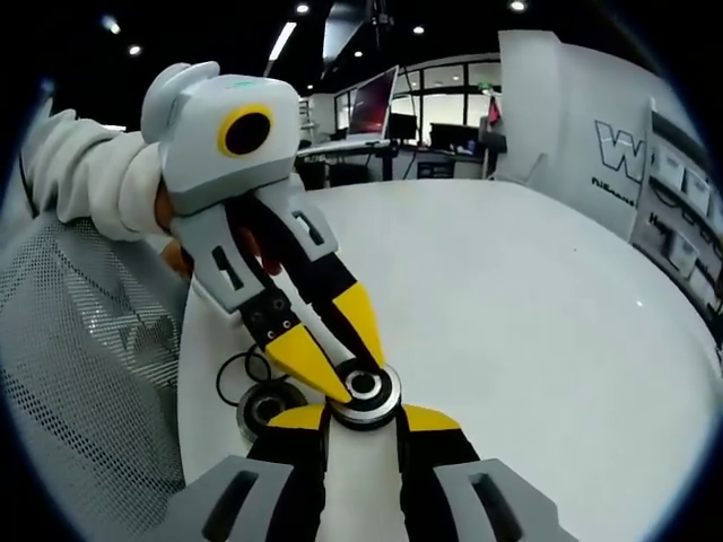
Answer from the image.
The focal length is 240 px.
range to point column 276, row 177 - 11.9 centimeters
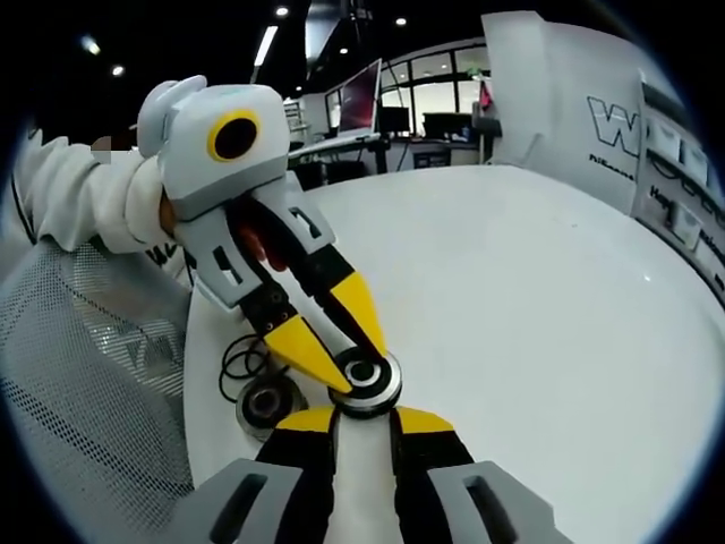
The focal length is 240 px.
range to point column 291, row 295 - 21.7 centimeters
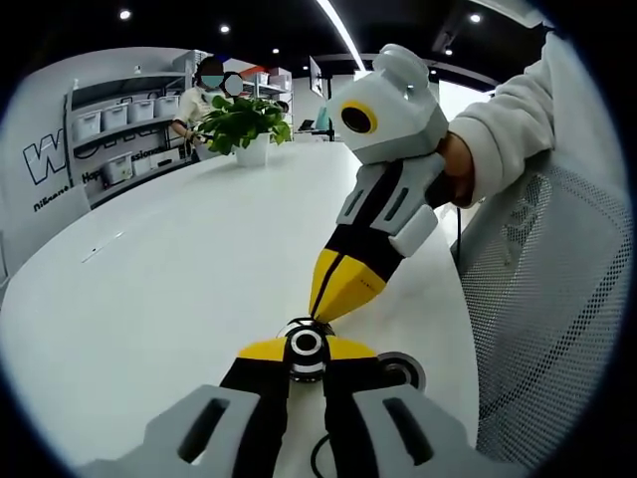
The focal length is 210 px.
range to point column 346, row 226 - 14.9 centimeters
